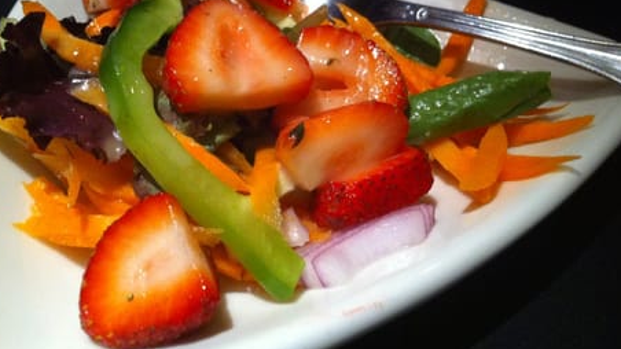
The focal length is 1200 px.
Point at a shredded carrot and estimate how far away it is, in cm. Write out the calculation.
Location: (405, 63)
Edge pixels: (338, 6), (434, 87)
Span in the image = √((434 − 338)² + (87 − 6)²) = 126 px
True span ≈ 3.4 cm
Distance = focal length × true span / span in the image = 1200 × 3.4 / 126 = 32.4 cm
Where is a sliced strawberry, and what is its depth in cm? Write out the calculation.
Location: (147, 279)
Edge pixels: (118, 348), (177, 204)
Span in the image = √((177 − 118)² + (348 − 204)²) = 156 px
True span ≈ 3.4 cm
Distance = focal length × true span / span in the image = 1200 × 3.4 / 156 = 26.2 cm
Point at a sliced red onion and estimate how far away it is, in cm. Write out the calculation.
Location: (364, 245)
Edge pixels: (302, 274), (433, 213)
Span in the image = √((433 − 302)² + (274 − 213)²) = 145 px
True span ≈ 3.3 cm
Distance = focal length × true span / span in the image = 1200 × 3.3 / 145 = 27.3 cm
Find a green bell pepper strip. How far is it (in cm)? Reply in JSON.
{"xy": [157, 135], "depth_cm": 28.0}
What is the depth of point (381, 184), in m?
0.28
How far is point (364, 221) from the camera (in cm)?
28.4
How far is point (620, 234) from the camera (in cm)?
30.7
